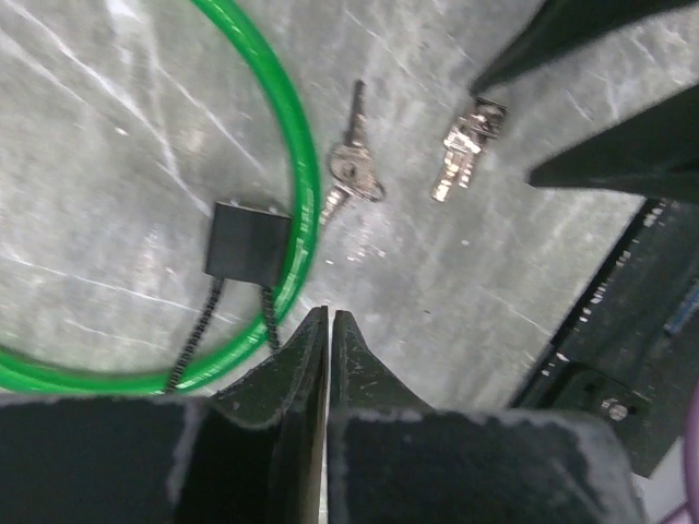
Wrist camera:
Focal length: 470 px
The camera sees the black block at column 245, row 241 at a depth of 19.7 cm.
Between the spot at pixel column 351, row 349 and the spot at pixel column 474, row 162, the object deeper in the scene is the spot at pixel column 474, row 162.
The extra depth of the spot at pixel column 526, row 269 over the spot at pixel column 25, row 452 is 22.1 cm.
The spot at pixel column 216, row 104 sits 19.7 cm from the camera.
